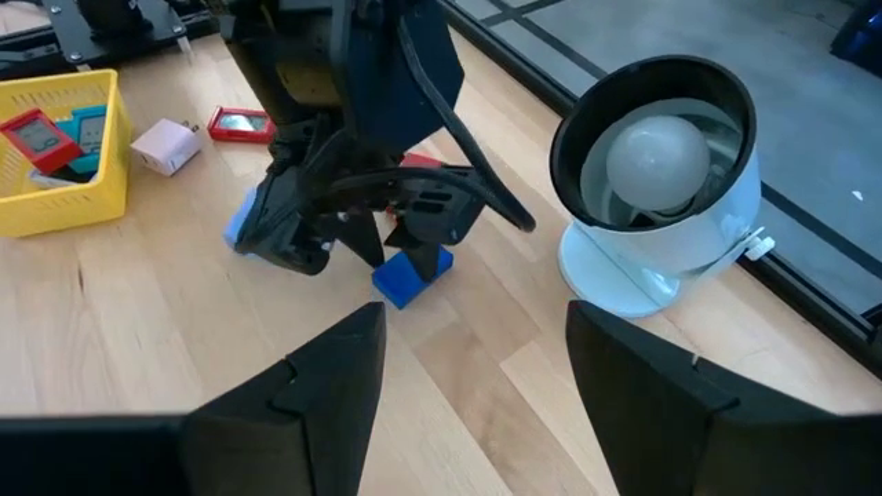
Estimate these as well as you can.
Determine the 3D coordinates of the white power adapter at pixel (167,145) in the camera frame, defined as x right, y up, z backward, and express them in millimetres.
(-253, 93, -413)
